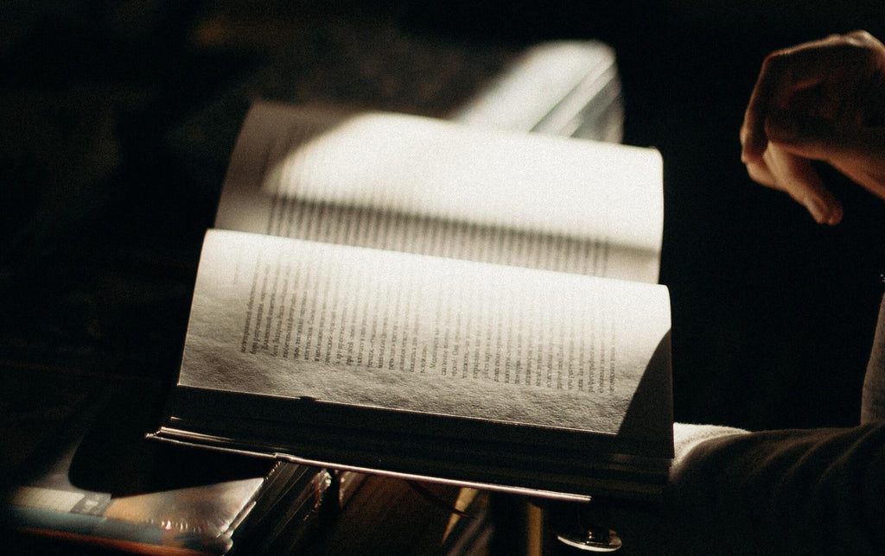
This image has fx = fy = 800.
For this image, is the camera closer to pixel (297, 212) or not, when compared with pixel (289, 423)? No
Along the viewing direction, how far away is pixel (461, 458) in centimetres? 32.5 centimetres
In the actual world, the lit page at (419, 332) is how far from the open book at (432, 305) in centimetres? 1.4 centimetres
depth of the open book at (432, 305)
Measure in centimetres. 34.5 centimetres
What depth would a depth sensor at the camera report for the lit page at (419, 332) in centimetres? 33.9 centimetres
